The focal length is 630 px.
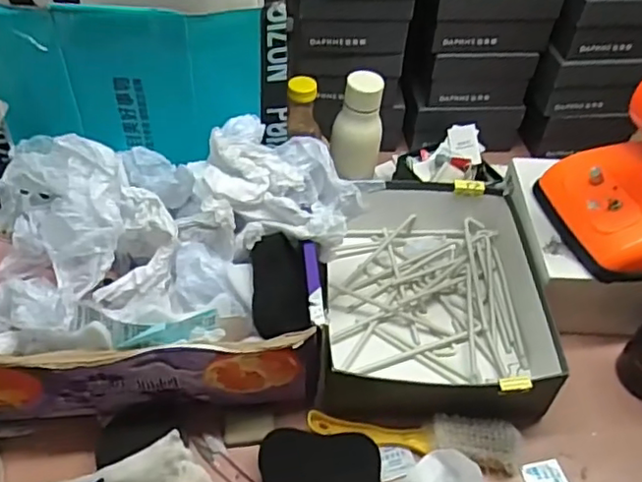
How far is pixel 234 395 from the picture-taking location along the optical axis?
0.69m

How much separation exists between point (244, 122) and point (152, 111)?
112mm

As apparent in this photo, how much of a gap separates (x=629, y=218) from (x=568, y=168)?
4.01 inches

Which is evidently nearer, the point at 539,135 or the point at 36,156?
the point at 36,156

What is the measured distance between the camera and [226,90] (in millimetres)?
745

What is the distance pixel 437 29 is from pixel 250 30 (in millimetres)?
331

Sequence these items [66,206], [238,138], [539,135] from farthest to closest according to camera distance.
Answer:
[539,135]
[238,138]
[66,206]

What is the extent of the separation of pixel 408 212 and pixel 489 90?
0.25 metres

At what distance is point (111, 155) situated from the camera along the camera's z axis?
654 mm

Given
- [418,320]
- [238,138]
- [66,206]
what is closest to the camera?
[66,206]

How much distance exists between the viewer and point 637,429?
735 mm

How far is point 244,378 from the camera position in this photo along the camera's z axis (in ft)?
2.19

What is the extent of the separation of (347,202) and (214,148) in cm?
16.2

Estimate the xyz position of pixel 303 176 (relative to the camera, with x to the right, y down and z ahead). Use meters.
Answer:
(-0.021, -0.075, 0.730)

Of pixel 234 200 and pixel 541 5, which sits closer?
pixel 234 200

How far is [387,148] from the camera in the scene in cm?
105.4

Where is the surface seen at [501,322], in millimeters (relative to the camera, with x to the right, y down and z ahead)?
(233, 104, 810)

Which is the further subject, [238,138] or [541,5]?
[541,5]

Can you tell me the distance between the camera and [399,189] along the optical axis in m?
0.89

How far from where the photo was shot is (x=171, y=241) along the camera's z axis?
669 mm

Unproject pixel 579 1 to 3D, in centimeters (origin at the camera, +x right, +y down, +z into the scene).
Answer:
(35.8, -33.1, 87.3)

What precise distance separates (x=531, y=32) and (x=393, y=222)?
342 millimetres

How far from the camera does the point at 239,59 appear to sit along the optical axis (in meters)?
0.72
